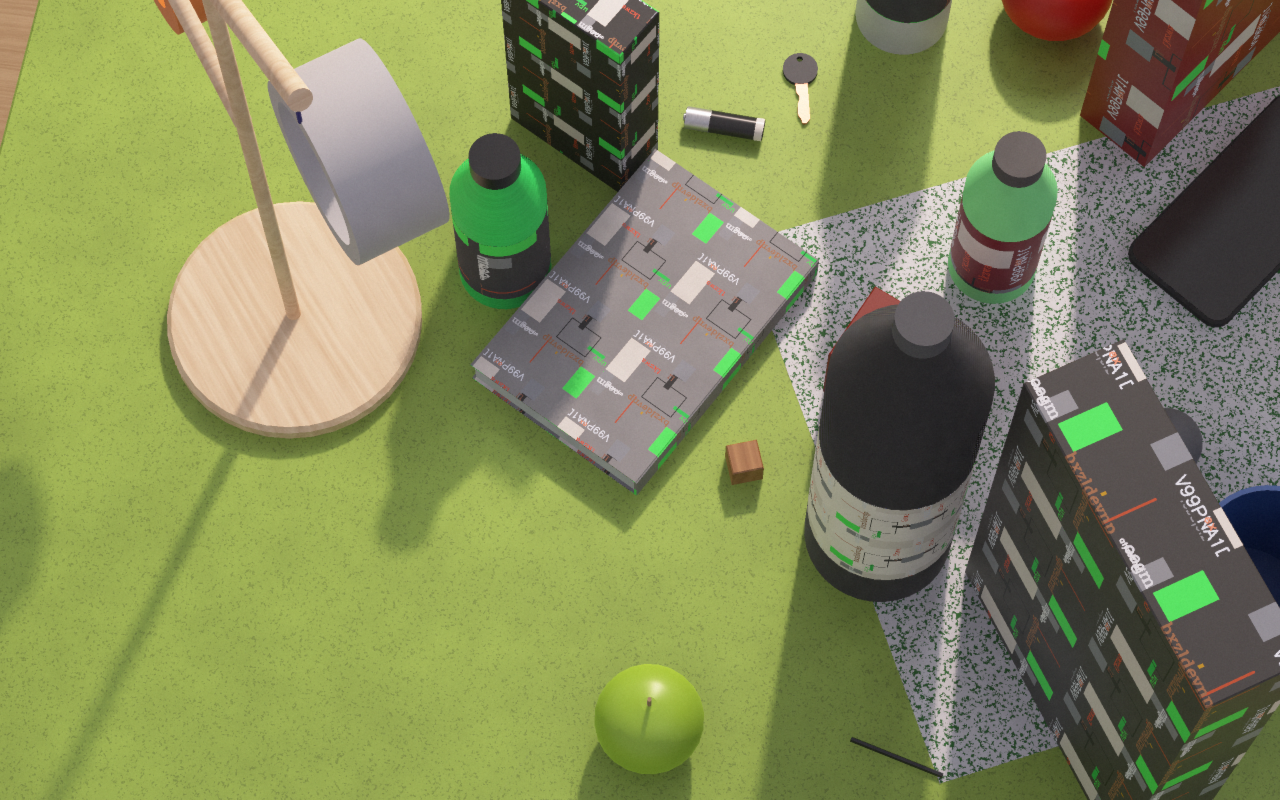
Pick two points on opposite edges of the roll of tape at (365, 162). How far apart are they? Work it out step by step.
True span ≈ 9.6 cm
Edge pixels: (315, 59), (404, 242)
Apparent span = sqrt((404 - 315)^2 + (242 - 59)^2) = 203 px
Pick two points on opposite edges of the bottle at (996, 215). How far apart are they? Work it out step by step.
True span ≈ 5.3 cm
Edge pixels: (960, 206), (1048, 228)
Apparent span = sqrt((1048 - 960)^2 + (228 - 206)^2) = 91 px
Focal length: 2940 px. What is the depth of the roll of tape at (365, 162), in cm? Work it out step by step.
Distance = focal length * true span / apparent span = 2940 * 9.6 / 203 = 139.0 cm
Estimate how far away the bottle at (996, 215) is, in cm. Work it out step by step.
Distance = focal length * true span / apparent span = 2940 * 5.3 / 91 = 171.2 cm
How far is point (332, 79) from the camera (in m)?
1.379
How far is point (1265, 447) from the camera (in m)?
1.774
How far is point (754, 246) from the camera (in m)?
1.802
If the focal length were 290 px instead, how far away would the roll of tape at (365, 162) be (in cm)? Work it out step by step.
Distance = focal length * true span / apparent span = 290 * 9.6 / 203 = 13.7 cm
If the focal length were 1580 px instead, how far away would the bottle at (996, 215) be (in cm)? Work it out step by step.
Distance = focal length * true span / apparent span = 1580 * 5.3 / 91 = 92.0 cm
